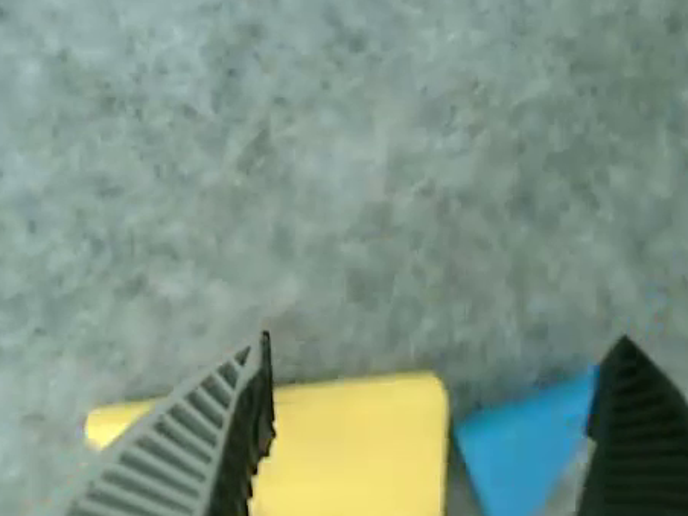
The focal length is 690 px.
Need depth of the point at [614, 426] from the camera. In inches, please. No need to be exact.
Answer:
4 inches
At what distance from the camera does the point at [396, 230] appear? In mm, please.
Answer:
135 millimeters
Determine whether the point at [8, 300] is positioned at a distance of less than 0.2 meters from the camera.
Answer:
yes
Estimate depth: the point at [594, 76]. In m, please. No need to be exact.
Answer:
0.13 meters
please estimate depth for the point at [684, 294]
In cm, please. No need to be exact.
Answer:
15 centimeters
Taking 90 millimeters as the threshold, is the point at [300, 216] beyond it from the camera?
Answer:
yes
